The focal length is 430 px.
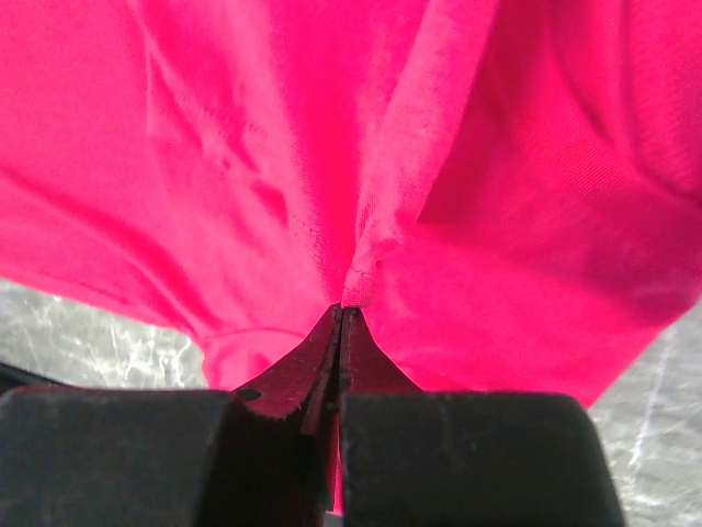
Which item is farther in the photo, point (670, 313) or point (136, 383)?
point (136, 383)

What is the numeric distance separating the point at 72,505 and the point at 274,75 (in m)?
0.167

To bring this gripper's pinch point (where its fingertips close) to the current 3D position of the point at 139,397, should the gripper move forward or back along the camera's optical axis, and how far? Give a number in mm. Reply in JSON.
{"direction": "back", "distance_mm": 115}

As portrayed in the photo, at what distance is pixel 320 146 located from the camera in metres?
0.178

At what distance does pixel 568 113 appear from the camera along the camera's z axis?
146 mm

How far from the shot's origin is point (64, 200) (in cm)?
25.3

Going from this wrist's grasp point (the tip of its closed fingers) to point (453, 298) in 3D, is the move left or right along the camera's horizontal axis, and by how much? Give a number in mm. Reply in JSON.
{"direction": "right", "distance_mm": 47}

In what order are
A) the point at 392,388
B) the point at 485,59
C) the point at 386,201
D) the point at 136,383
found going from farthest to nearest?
the point at 136,383, the point at 386,201, the point at 485,59, the point at 392,388

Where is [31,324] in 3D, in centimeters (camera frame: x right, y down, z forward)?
(-26.2, 5.0, 34.0)

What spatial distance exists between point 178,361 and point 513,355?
219mm

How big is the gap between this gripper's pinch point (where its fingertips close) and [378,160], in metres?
0.062

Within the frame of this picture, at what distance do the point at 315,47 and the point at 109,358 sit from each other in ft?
0.917

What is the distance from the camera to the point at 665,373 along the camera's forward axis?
0.582 ft

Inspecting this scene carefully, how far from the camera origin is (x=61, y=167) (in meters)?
0.245

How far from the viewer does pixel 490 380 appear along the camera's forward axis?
0.653 ft

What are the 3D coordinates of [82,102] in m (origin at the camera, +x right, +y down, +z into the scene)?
(-0.142, -0.081, 0.219)

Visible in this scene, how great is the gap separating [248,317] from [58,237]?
0.142 metres

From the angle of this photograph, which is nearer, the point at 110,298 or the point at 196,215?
the point at 196,215

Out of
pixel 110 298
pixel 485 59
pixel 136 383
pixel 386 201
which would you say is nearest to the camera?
pixel 485 59

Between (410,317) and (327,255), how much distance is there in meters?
0.048

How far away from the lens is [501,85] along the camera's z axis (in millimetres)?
149

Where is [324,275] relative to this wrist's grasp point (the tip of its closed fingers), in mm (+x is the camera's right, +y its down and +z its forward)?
(-11, -12, 52)

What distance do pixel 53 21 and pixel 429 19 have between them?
183 millimetres

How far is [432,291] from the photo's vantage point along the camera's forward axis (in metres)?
0.193

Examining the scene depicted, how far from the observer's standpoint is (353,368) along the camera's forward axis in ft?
0.291

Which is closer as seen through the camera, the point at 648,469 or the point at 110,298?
the point at 648,469

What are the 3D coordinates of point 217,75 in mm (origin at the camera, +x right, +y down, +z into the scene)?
(-61, -80, 184)
